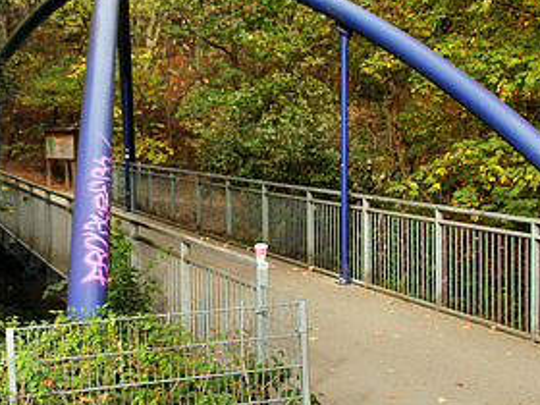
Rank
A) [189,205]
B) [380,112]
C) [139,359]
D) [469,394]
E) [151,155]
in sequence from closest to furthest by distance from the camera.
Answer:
[139,359] → [469,394] → [189,205] → [380,112] → [151,155]

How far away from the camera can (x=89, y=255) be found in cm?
797

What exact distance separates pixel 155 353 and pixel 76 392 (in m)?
0.62

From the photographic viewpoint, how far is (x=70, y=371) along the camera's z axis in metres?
5.35

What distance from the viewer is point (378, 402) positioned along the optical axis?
6870 mm

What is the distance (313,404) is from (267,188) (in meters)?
9.70

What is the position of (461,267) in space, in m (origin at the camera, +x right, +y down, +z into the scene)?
(2.28, 0.77, 9.99)

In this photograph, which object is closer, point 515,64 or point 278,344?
point 278,344

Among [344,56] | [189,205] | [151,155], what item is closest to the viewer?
[344,56]

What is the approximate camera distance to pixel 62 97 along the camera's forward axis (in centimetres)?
2971

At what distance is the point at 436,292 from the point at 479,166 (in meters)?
3.97

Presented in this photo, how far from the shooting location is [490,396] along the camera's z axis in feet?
23.0

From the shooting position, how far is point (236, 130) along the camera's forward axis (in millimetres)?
18292

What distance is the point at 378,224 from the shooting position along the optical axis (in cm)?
1137

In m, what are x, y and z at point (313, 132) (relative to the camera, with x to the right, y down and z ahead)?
(0.89, -1.47, 17.10)

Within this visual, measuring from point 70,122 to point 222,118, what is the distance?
1849 cm

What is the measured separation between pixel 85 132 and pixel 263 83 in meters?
8.86

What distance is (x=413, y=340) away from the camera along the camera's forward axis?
8.88 m

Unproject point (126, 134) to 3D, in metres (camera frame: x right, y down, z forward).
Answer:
(-3.65, -1.74, 20.46)

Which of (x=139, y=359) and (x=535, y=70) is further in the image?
(x=535, y=70)

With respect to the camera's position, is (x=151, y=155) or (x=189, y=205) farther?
(x=151, y=155)

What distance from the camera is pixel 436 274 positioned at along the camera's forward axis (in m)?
10.3

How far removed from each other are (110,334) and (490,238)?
5.27 meters
